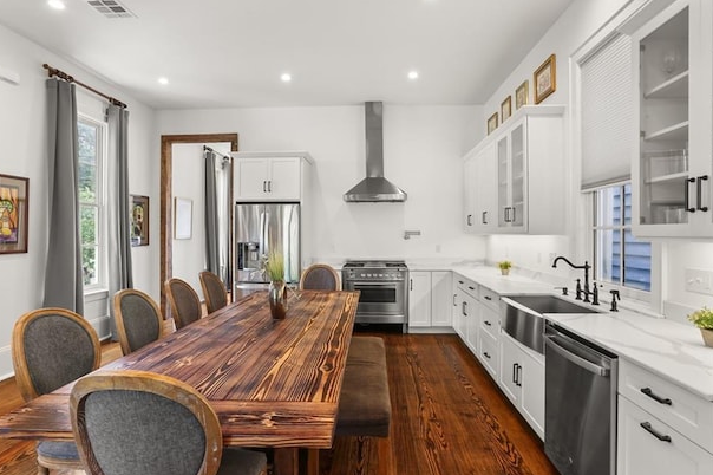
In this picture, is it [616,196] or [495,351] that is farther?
[495,351]

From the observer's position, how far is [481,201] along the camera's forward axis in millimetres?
4371

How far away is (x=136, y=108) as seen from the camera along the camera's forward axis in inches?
201

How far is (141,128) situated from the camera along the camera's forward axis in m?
5.23

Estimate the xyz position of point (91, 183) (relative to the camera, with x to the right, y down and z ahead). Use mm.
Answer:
(-3119, -631, 4431)

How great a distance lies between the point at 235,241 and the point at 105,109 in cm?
217

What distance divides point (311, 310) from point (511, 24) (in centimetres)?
293

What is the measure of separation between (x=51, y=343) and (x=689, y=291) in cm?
292

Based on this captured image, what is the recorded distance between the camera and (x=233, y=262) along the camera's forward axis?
16.0 ft

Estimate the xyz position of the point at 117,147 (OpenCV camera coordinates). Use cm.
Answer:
(-289, -109, 455)

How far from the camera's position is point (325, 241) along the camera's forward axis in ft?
17.6

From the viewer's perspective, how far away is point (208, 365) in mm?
1417

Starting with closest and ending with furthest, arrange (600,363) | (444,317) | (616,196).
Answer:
(600,363), (616,196), (444,317)

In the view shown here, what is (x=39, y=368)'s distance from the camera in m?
1.43

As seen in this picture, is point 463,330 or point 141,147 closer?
point 463,330

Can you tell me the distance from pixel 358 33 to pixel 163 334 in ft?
9.52

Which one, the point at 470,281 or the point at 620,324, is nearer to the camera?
the point at 620,324

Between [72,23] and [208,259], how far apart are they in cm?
438

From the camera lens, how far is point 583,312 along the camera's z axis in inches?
92.6

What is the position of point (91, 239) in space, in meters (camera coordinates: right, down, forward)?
(-3.13, 0.02, 4.44)

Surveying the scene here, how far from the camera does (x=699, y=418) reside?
1132 mm

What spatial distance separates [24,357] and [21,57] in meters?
3.54

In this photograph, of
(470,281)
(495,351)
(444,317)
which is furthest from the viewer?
(444,317)
